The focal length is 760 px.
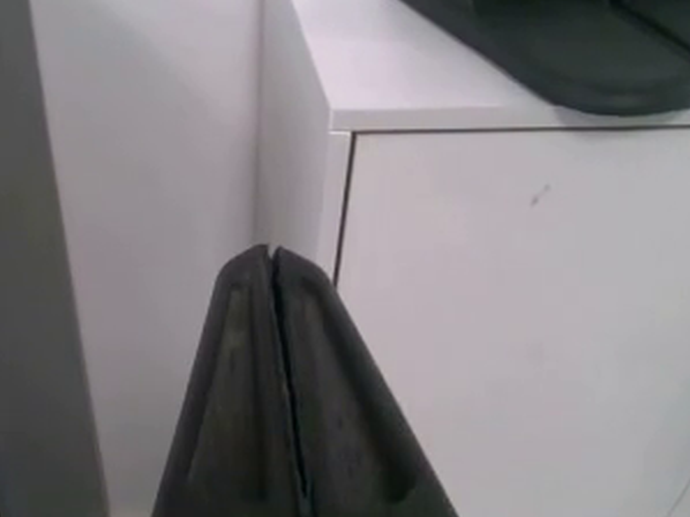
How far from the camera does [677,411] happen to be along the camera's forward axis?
32.2 centimetres

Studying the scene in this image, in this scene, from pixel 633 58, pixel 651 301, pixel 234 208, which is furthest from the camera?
pixel 234 208

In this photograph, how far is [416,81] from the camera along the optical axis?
0.23 m

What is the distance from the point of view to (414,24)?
27.0cm

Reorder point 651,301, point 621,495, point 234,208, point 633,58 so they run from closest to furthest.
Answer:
point 633,58, point 651,301, point 621,495, point 234,208

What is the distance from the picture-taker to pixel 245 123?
43.0 cm

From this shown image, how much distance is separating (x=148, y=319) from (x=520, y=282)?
0.31 metres

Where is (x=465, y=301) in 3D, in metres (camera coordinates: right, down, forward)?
(0.039, 0.015, 0.265)

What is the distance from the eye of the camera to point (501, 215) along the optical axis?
246mm

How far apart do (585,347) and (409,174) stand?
10.6 cm

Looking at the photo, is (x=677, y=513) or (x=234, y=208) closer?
(x=677, y=513)

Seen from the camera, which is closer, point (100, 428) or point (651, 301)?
point (651, 301)

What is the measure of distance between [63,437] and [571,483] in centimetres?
28.1

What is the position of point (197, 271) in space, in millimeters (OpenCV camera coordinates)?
(-98, 8, 491)

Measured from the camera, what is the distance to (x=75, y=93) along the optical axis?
0.40 m

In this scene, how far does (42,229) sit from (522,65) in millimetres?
266

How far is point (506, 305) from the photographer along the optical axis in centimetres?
26.9

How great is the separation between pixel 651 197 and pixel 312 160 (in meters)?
0.10

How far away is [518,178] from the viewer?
0.782ft

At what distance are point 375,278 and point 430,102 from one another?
0.06 metres

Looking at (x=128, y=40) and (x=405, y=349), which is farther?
(x=128, y=40)

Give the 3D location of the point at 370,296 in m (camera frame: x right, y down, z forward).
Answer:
(0.007, 0.013, 0.257)

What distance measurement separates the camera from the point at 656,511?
36.7 centimetres
